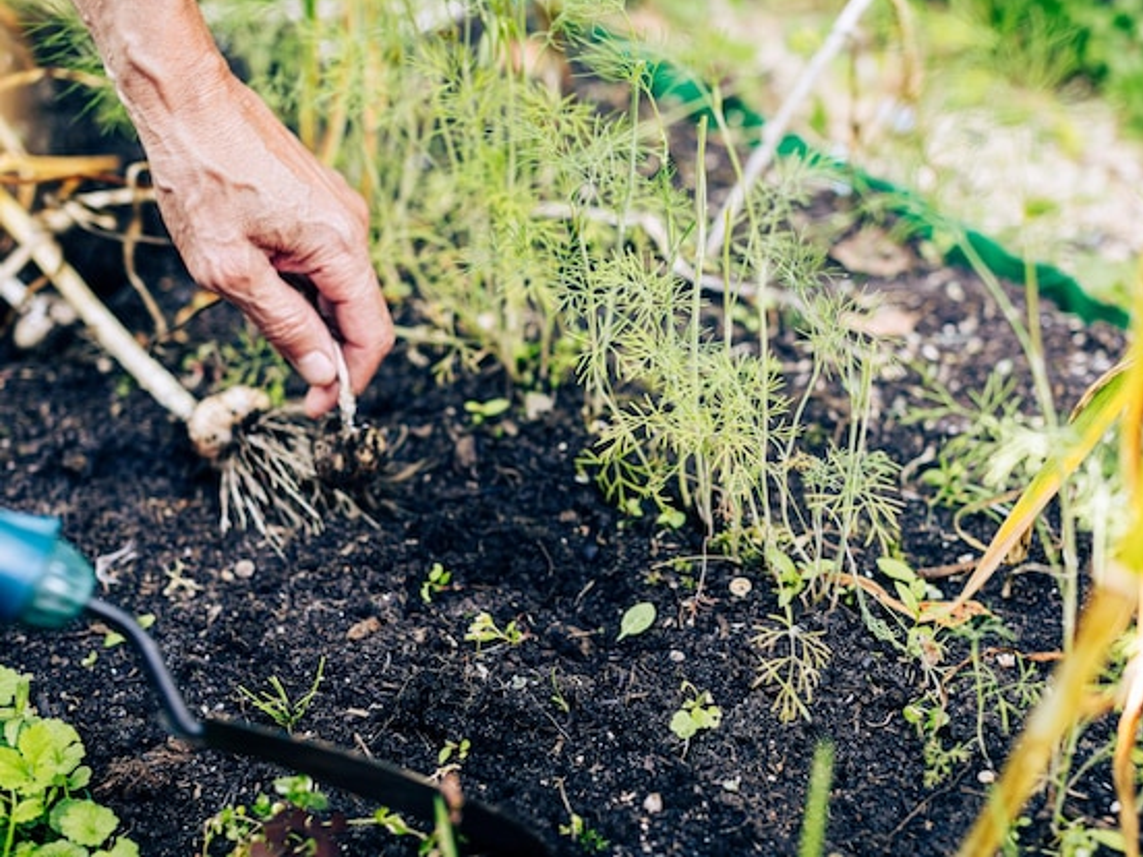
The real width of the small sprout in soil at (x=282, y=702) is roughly 1.4 inches.
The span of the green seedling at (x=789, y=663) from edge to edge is 1.5 inches.
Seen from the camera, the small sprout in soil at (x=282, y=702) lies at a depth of 35.0 inches.
